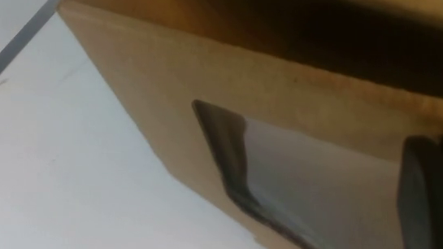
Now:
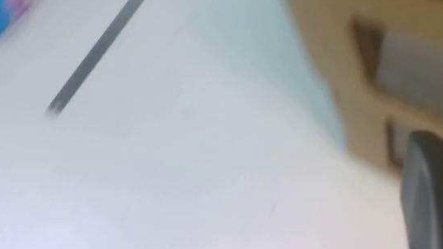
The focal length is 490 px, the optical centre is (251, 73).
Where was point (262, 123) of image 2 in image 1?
[152, 190]
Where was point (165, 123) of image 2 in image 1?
[28, 192]
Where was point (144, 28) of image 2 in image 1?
[17, 71]
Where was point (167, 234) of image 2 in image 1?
out of view
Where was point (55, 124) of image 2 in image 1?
out of view
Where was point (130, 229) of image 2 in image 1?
out of view
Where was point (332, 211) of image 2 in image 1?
out of view
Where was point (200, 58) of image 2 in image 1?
[82, 108]
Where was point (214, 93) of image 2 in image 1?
[95, 151]
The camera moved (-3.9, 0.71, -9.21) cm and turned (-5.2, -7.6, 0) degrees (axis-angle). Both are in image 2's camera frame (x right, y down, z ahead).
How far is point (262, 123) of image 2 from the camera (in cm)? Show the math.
In image 1: (152, 190)
Lens distortion: small
Without the rotation = (152, 190) rotated by (5.2, 7.6, 0) degrees = (219, 142)
Parallax in x = 219 − 262 = -43 px
Pixels from centre = 219 − 251 = -32 px
Depth = (focal length × move right − pixels from centre × move ahead) ÷ parallax = (490 × (-3.9) − (-32) × (-9.21)) ÷ (-43) = (-1911 − 294.72) ÷ (-43) = -2205.72 ÷ (-43) = 51.3 cm
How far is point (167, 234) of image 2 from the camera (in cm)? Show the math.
In image 1: out of view, so can't triangulate
Estimated depth ≈ 48.0 cm
